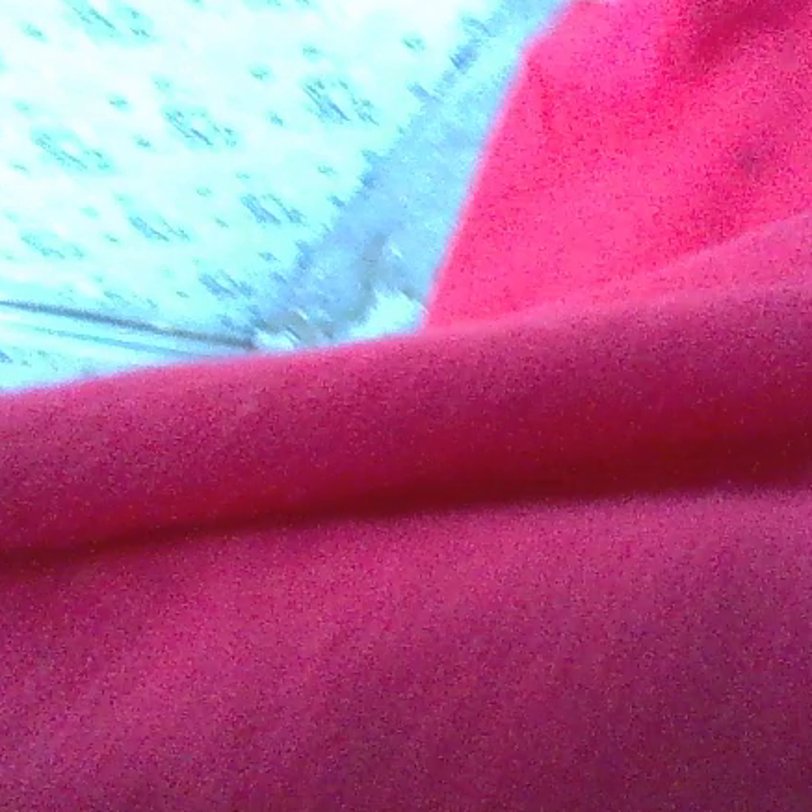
In the left-right direction, the red t-shirt located at 251,541 is displaced from the claw by 2 cm left.
Viewed through the wrist-mounted camera, the red t-shirt located at 251,541 is displaced vertically from the gripper's boresight by 3 cm up.
